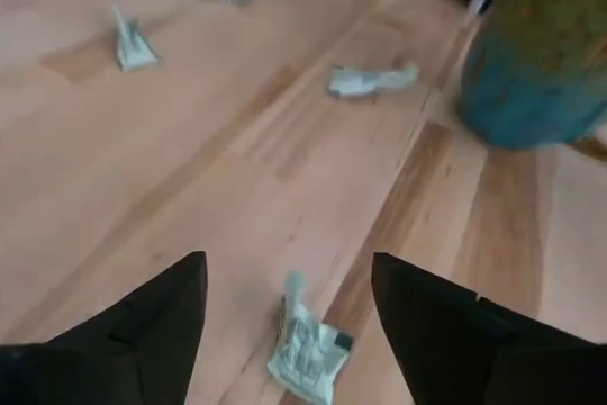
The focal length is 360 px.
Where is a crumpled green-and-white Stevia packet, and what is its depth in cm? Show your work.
Location: (306, 343)
Edge pixels: (280, 333), (351, 348)
Apparent size = sqrt((351 - 280)**2 + (348 - 333)**2) = 73 px
Physical size ~ 2.8 cm
Distance = focal length * physical size / apparent size = 360 * 2.8 / 73 = 13.8 cm
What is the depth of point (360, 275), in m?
0.169
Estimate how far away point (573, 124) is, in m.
0.205
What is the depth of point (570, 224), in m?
0.213
